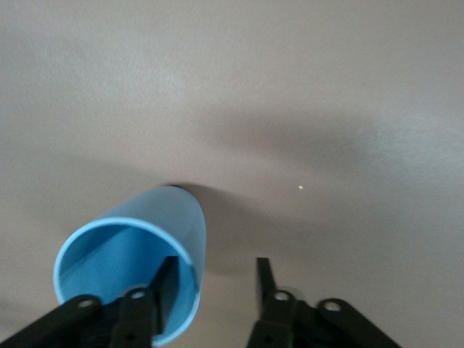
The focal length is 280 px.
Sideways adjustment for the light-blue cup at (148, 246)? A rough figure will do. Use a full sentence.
Measured sideways from the fingers, the position of the light-blue cup at (148, 246) is 6 cm left.
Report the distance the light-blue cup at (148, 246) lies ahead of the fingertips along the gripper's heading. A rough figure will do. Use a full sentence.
In the pointing direction, the distance still to close between the jaws and the light-blue cup at (148, 246) is 6 cm.
